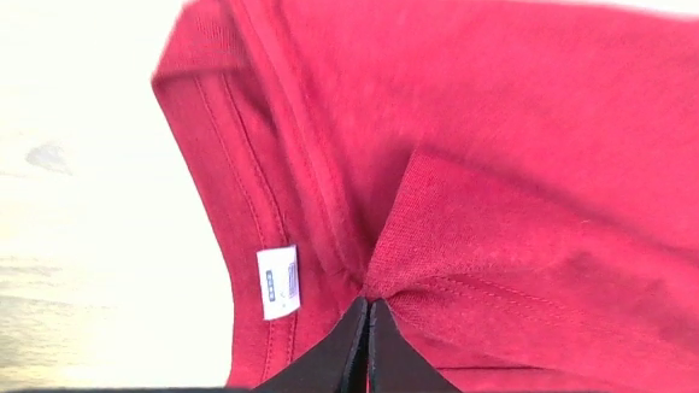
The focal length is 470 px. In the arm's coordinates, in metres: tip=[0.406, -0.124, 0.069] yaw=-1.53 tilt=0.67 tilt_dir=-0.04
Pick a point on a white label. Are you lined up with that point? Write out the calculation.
White label: pixel (278, 281)
Spot straight below the gripper: (367, 293)
Gap right in the picture: about -0.034 m
Gap up in the picture: about -0.001 m
Picture right, in the arm's axes = (cos(yaw), sin(yaw)) = (cos(-1.53), sin(-1.53)) = (0.041, -0.999)
Picture up, in the arm's axes = (-sin(yaw), cos(yaw)) = (0.999, 0.041)
Move = gap right * picture right + gap up * picture up = -0.034 * (0.041, -0.999) + (-0.001) * (0.999, 0.041) = (-0.002, 0.034) m
New position = tip + move = (0.406, -0.124) + (-0.002, 0.034) = (0.404, -0.090) m
Length of the move = sqrt((-0.002)^2 + 0.034^2) = 0.034 m
Lined up (within 0.02 m)? 0.034 >= 0.02, so no
